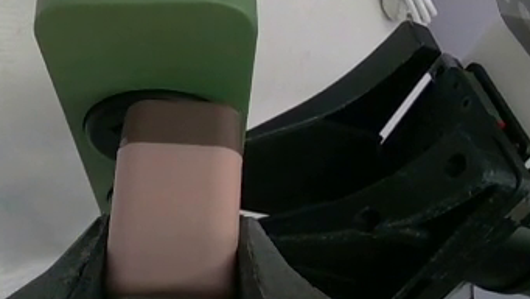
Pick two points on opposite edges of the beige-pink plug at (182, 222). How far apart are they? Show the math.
Physical size: about 2.7 cm
Opposite edges: (111, 217), (238, 227)
Apparent size = sqrt((238 - 111)^2 + (227 - 217)^2) = 127 px
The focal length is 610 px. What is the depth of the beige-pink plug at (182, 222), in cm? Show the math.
Distance from the camera = focal length * physical size / apparent size = 610 * 2.7 / 127 = 13.0 cm
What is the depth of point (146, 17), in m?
0.12
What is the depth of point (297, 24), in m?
0.55
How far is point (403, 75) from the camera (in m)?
0.23
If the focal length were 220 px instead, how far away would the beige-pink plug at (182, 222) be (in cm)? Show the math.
Distance from the camera = focal length * physical size / apparent size = 220 * 2.7 / 127 = 4.7 cm
